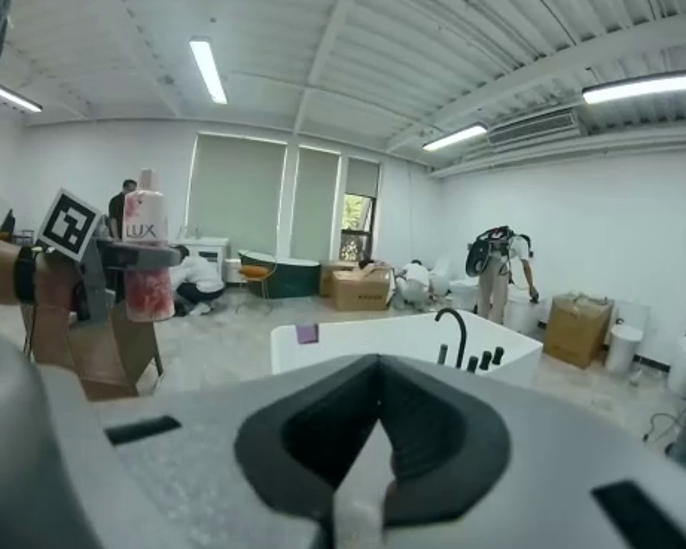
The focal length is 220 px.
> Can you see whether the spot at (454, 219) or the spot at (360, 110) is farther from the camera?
The spot at (454, 219).
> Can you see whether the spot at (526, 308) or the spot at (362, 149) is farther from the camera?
The spot at (362, 149).
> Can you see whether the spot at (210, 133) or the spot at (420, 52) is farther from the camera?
The spot at (210, 133).
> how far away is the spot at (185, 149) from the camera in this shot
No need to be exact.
3.0 m.
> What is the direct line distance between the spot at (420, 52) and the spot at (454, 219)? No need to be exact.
3.2 m.
